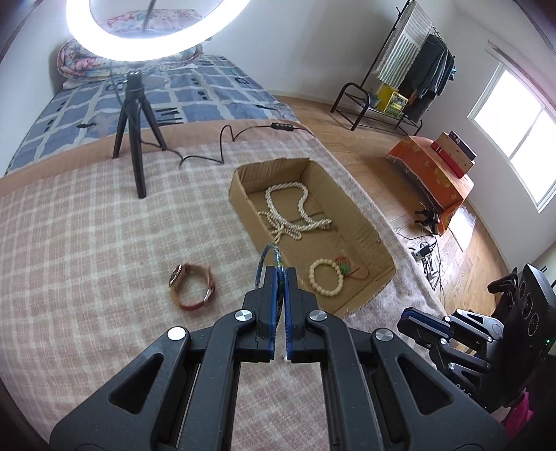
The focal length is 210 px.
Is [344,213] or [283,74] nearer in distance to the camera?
[344,213]

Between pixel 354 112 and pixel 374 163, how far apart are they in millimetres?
1027

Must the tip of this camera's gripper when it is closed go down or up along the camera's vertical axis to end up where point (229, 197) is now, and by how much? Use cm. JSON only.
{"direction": "up", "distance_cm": 7.0}

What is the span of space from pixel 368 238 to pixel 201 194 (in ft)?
0.96

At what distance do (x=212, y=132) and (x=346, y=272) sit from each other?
1.369 ft

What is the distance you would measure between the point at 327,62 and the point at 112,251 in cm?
212.8

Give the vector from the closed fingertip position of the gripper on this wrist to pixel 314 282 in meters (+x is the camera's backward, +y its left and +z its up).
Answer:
(-0.164, -0.051, -0.056)

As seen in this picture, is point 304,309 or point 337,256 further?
point 337,256

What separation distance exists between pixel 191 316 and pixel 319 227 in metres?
0.25

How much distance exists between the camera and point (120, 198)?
0.28 m

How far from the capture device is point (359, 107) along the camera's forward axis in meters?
2.15

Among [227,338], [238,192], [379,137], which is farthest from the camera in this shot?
[379,137]

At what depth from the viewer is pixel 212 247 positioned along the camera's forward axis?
0.959 feet

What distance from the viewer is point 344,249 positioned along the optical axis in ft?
1.19

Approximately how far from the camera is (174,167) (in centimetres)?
36.1

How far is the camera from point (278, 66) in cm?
144.8

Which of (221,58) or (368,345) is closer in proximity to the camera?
(368,345)

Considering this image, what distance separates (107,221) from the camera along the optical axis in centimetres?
25.2

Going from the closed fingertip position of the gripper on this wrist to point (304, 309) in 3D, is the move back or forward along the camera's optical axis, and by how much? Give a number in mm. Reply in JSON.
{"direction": "back", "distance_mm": 40}

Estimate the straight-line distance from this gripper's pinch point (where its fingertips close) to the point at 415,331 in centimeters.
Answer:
13.6

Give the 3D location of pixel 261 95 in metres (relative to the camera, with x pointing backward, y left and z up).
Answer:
(-0.771, 0.073, 0.507)

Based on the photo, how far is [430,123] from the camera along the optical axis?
87.65 inches

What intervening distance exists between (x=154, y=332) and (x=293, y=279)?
202 mm

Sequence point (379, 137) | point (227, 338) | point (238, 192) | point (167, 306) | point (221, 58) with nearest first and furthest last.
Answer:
point (227, 338) < point (167, 306) < point (238, 192) < point (221, 58) < point (379, 137)

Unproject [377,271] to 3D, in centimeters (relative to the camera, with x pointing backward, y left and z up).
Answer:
(-33.2, -16.8, -9.0)

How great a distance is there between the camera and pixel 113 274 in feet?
0.70

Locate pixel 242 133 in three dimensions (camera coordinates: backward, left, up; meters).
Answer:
(-0.499, 0.091, 0.215)
